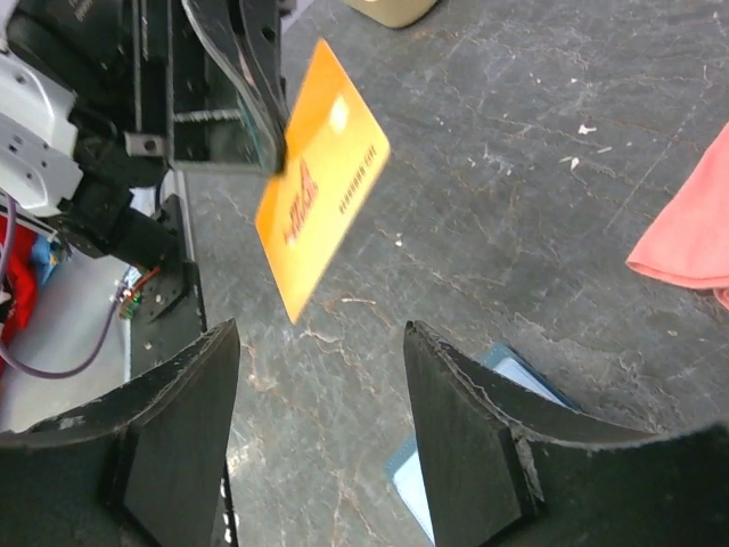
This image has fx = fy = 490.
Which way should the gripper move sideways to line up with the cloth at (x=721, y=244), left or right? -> right
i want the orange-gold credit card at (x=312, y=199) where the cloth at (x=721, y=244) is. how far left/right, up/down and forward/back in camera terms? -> right: 0.186 m / down: 0.011 m / forward: 0.059 m
